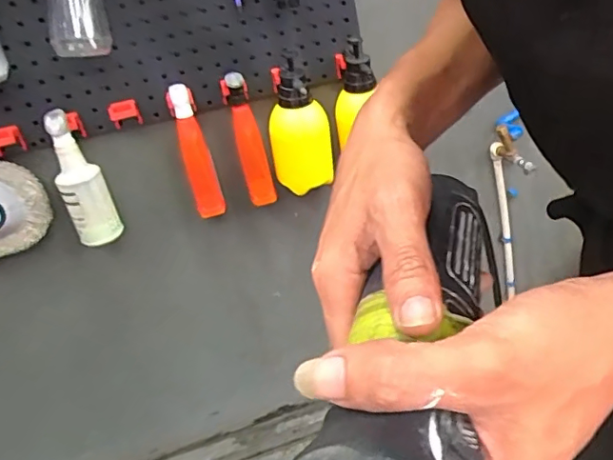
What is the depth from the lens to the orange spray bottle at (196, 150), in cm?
114.5
